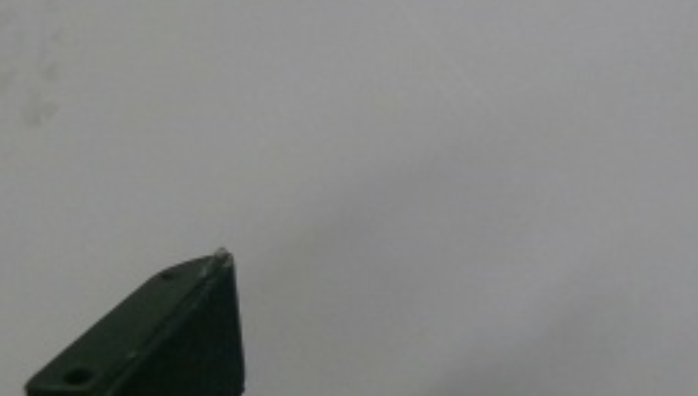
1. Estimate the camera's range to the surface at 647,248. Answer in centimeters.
15.1
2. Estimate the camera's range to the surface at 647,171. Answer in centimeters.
16.6
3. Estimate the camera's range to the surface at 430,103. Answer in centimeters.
20.0
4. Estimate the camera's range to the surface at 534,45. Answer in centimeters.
20.7
